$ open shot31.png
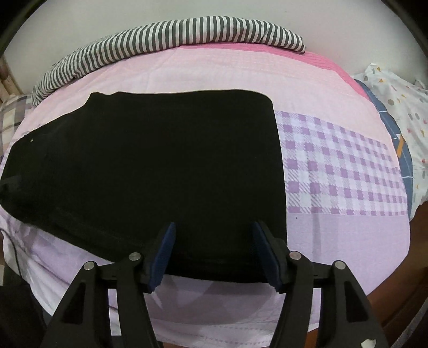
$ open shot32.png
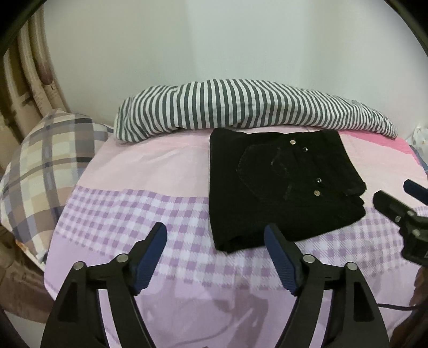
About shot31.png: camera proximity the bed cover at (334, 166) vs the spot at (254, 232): the spot at (254, 232)
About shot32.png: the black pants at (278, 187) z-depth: 23 cm
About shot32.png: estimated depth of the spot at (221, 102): 32 cm
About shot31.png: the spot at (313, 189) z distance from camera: 14 cm
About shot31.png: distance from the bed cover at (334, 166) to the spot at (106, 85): 42 cm
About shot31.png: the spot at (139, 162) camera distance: 13 cm
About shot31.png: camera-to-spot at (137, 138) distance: 14 cm
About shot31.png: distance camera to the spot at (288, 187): 14 cm
